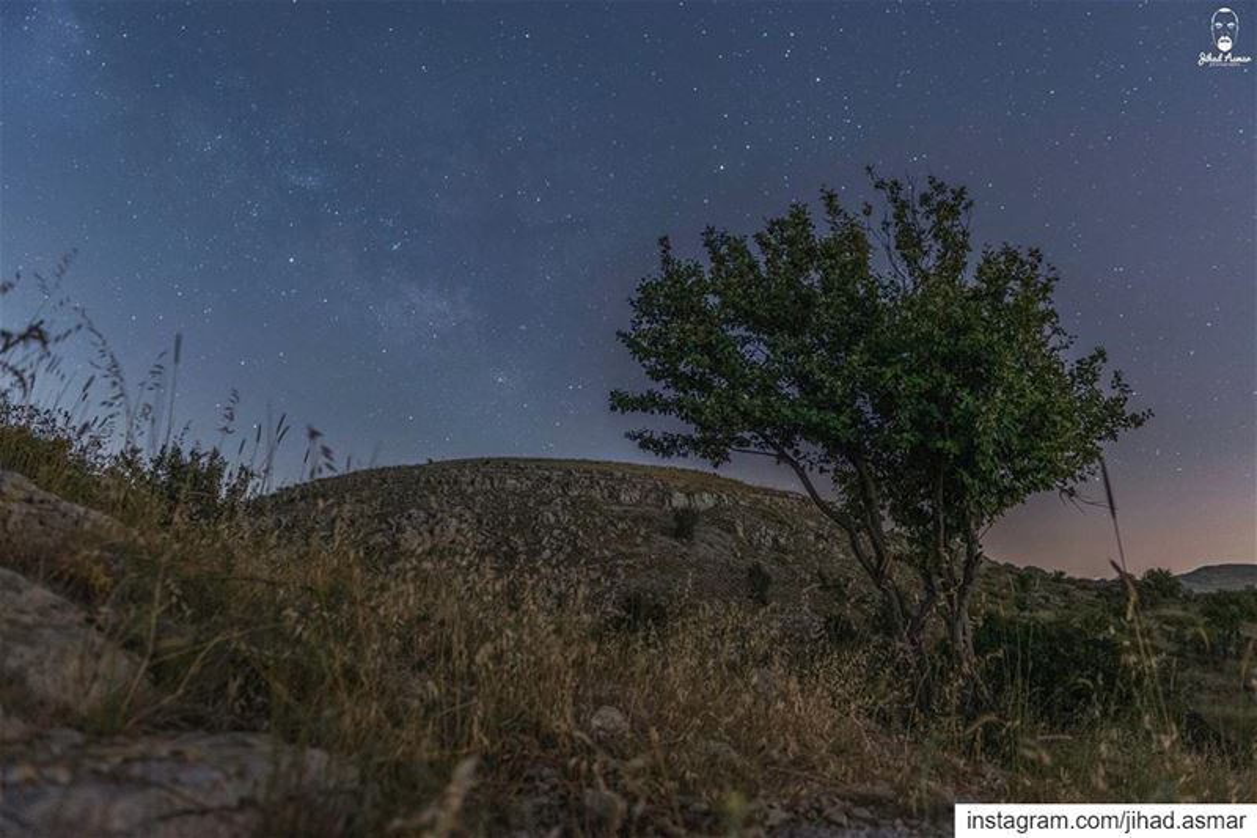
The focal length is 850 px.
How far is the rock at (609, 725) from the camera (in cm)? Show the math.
Edges: (588, 725), (630, 725)
Actual span ≈ 24.4 cm
Span in pixels = 630 - 588 = 42 px
Distance = focal length · actual span / span in pixels = 850 · 24.4 / 42 = 493.8 cm
